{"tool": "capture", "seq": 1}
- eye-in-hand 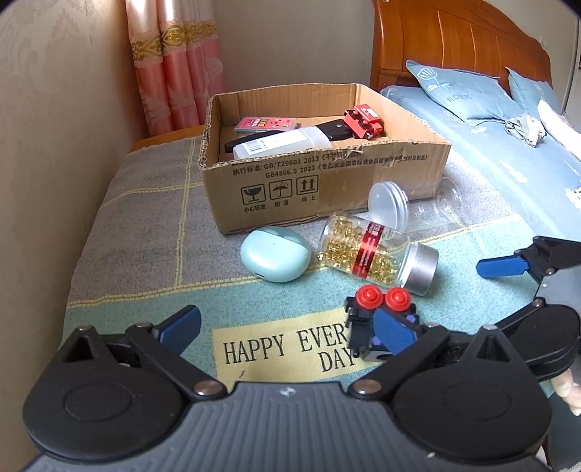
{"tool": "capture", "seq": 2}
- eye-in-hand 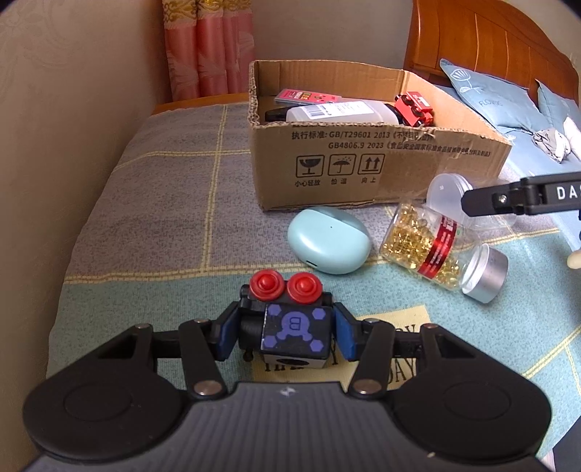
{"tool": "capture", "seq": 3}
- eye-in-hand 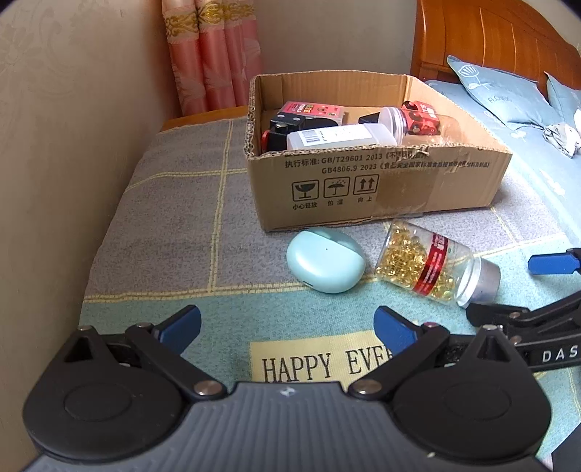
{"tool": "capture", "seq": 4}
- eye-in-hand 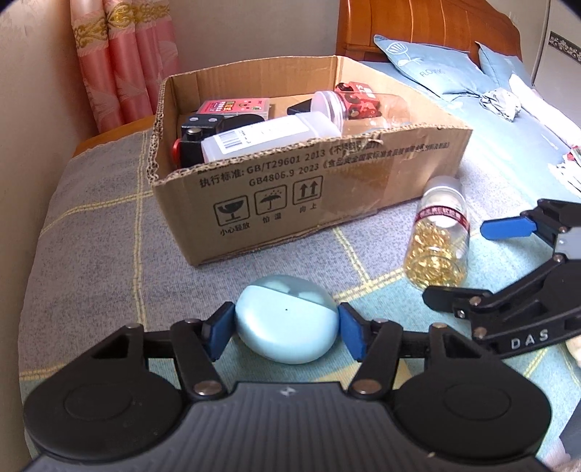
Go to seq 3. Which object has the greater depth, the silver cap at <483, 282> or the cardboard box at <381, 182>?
cardboard box
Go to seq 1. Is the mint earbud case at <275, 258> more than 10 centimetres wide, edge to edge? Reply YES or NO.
NO.
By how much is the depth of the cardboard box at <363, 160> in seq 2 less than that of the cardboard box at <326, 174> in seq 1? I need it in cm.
4.2
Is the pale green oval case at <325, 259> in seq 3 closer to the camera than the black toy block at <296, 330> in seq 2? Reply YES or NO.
NO.
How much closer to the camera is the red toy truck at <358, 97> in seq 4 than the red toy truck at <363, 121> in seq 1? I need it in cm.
5.8
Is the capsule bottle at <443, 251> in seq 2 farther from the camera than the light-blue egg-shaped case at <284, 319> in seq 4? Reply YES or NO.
YES.
